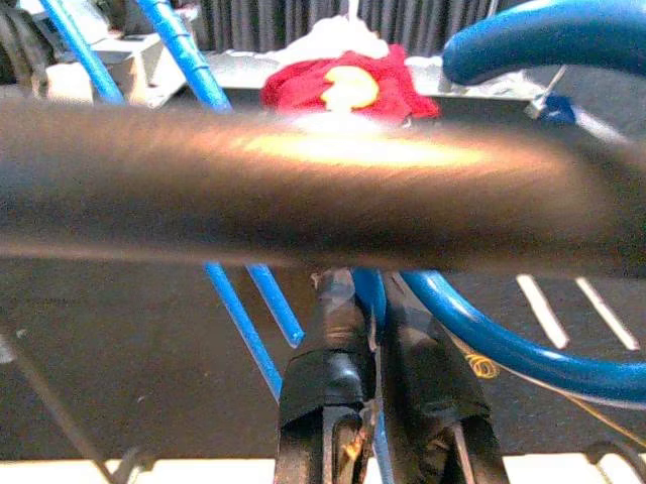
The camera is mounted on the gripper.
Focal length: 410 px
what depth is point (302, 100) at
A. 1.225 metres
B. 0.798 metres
A
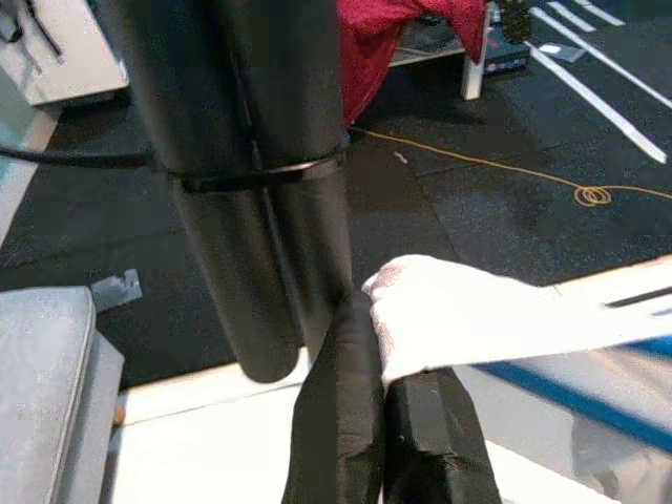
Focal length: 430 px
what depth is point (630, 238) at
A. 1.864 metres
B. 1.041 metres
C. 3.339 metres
B
